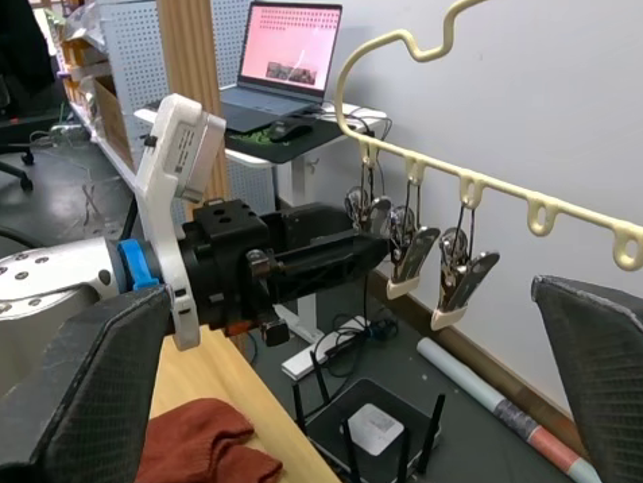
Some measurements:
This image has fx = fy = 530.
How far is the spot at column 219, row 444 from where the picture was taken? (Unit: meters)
0.398m
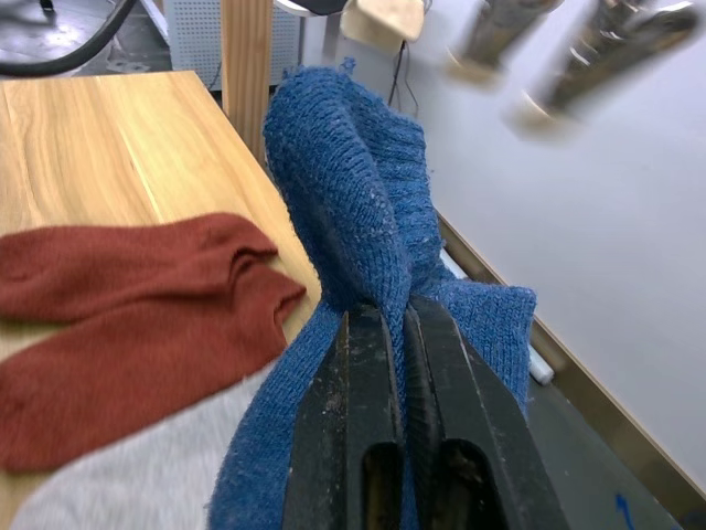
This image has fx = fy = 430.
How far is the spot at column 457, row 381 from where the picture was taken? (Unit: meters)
0.067m
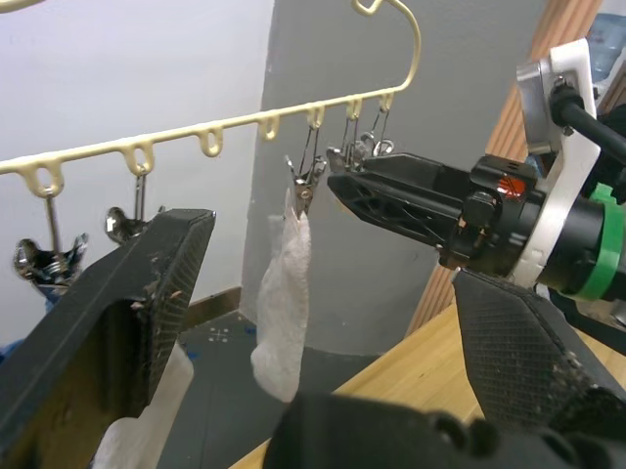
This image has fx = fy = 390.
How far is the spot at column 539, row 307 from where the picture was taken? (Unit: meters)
0.077m
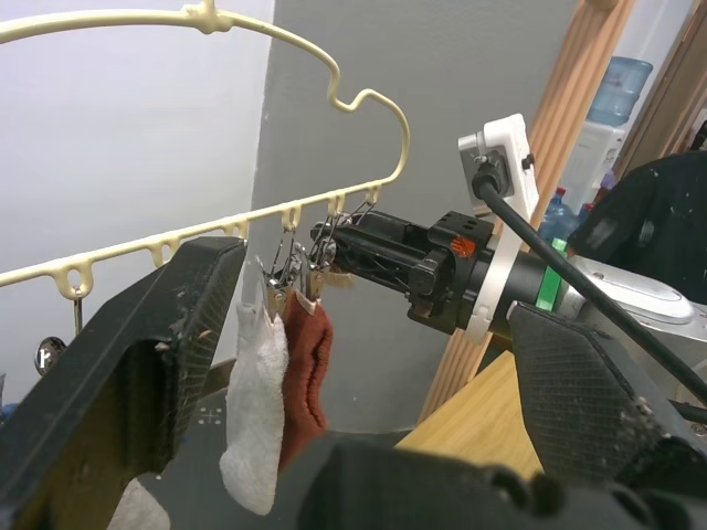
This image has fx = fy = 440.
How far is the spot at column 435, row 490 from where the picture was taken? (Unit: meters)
0.051m
